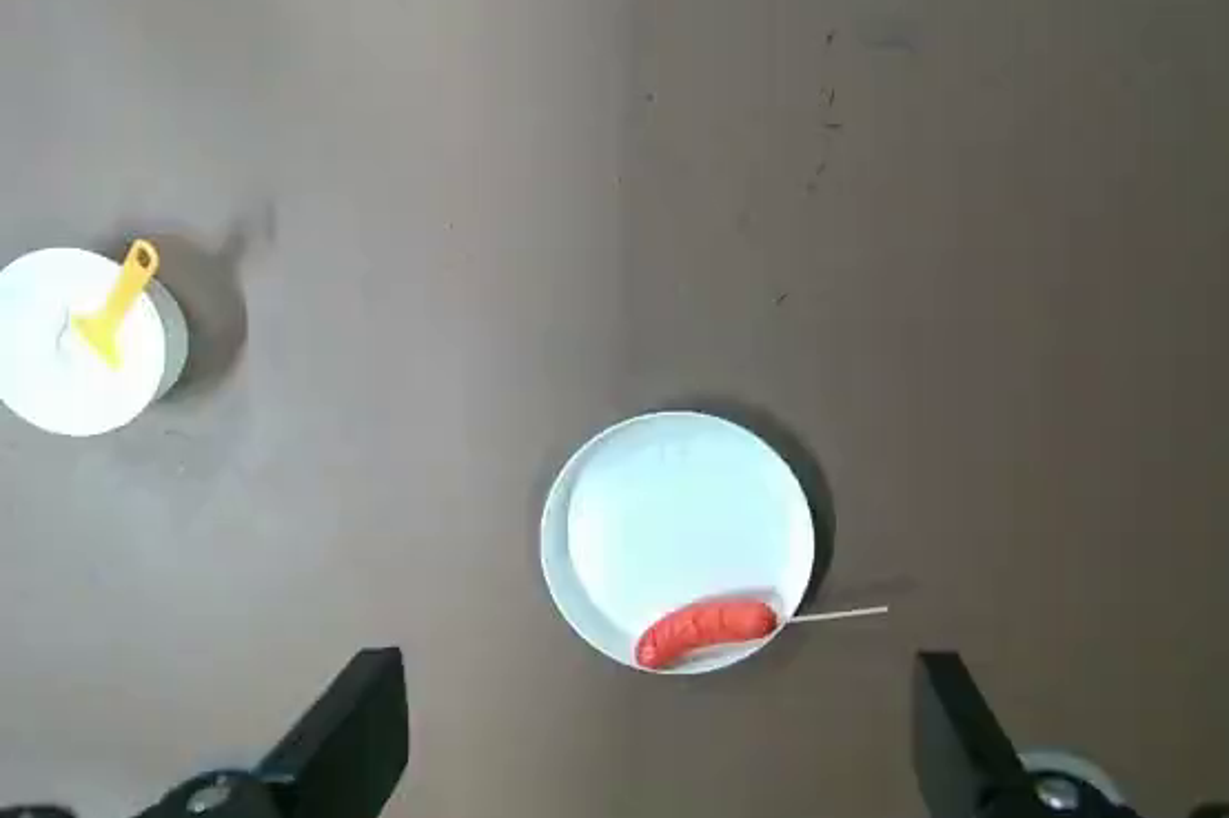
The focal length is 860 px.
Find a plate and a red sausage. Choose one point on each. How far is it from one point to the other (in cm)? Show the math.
Plate: pixel (673, 510), depth ≈ 58.6 cm
Red sausage: pixel (717, 621), depth ≈ 57.1 cm
Difference in the image plane ≈ 7.8 cm
Depth difference = 58.6 - 57.1 = 1.5 cm
Total distance = √(difference in the image plane² + depth difference²) = √(7.8² + 1.5²) = 7.9 cm
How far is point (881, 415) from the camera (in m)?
0.581
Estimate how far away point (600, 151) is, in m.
0.562
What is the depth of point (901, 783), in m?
0.613
